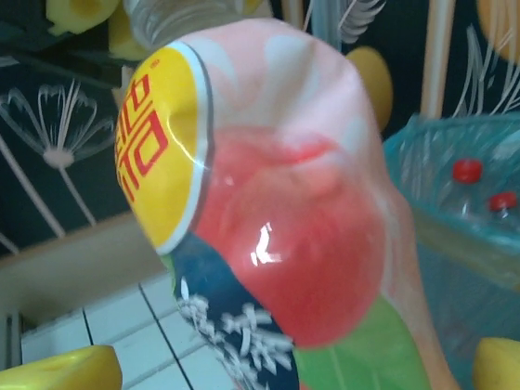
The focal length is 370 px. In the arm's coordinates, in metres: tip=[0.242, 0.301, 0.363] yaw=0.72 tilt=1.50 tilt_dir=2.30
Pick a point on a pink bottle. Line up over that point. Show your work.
Pink bottle: at (286, 241)
Where the gripper would land: (293, 362)
Error right in the picture ~ 0.002 m
Error up in the picture ~ -0.007 m (measured parallel to the ground, though from here the point appears above the landing spot)
Picture right, in the arm's axes = (cos(yaw), sin(yaw)) = (cos(0.72), sin(0.72)) = (0.752, 0.659)
Picture up, in the arm's axes = (-sin(yaw), cos(yaw)) = (-0.659, 0.752)
Move = error right * picture right + error up * picture up = 0.002 * (0.752, 0.659) + (-0.007) * (-0.659, 0.752) = (0.006, -0.004) m
New position = tip + move = (0.242, 0.301) + (0.006, -0.004) = (0.248, 0.297) m
Distance to move = sqrt(0.006**2 + (-0.004)**2) = 0.007 m
Lined up already (within 0.02 m)? 0.007 < 0.02, so yes
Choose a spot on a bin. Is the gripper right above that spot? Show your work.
Bin: at (424, 177)
Where the gripper would land: (293, 362)
Error right in the picture ~ 0.151 m
Error up in the picture ~ 0.340 m
Picture right, in the arm's axes = (cos(yaw), sin(yaw)) = (cos(0.72), sin(0.72)) = (0.752, 0.659)
Picture up, in the arm's axes = (-sin(yaw), cos(yaw)) = (-0.659, 0.752)
Move = error right * picture right + error up * picture up = 0.151 * (0.752, 0.659) + 0.340 * (-0.659, 0.752) = (-0.111, 0.355) m
New position = tip + move = (0.242, 0.301) + (-0.111, 0.355) = (0.131, 0.656) m
Distance to move = sqrt((-0.111)**2 + 0.355**2) = 0.372 m
Lined up (within 0.02 m)? 0.372 >= 0.02, so no
